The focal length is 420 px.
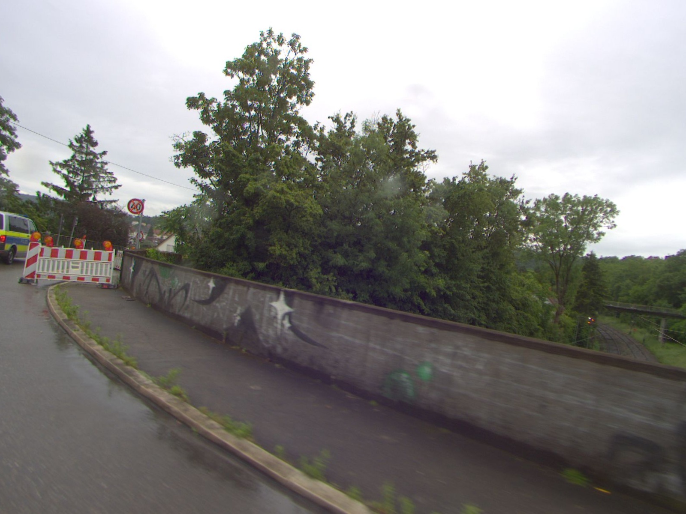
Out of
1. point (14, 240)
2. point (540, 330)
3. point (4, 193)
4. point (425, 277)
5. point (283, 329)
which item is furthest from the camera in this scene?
point (540, 330)

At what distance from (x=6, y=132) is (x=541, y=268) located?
50.4 m

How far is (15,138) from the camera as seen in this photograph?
95.6ft

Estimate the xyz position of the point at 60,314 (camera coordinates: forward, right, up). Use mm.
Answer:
(7863, -5228, -1029)

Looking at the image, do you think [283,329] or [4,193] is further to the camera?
[4,193]

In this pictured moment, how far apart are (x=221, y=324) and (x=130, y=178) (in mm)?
11786

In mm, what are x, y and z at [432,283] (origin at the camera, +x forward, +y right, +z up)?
(22395, 4777, -1354)

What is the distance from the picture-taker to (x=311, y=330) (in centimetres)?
543

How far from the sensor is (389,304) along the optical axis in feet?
72.0

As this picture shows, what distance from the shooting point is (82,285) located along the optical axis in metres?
13.1

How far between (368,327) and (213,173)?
64.2ft

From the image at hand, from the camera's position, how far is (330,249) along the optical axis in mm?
22436

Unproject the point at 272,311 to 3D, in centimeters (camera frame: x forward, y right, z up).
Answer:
(603, -101, -75)

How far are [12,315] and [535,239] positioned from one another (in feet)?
180

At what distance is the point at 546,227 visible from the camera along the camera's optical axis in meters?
48.3

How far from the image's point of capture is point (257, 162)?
19497 mm

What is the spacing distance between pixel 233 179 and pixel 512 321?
26.9 metres

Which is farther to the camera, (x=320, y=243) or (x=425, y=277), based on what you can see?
(x=425, y=277)

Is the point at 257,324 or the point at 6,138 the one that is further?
the point at 6,138

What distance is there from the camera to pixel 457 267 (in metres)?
27.9

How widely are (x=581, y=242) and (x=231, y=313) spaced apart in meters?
55.2

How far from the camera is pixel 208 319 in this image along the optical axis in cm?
728

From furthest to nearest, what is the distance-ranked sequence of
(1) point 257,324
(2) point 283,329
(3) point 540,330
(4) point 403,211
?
(3) point 540,330
(4) point 403,211
(1) point 257,324
(2) point 283,329
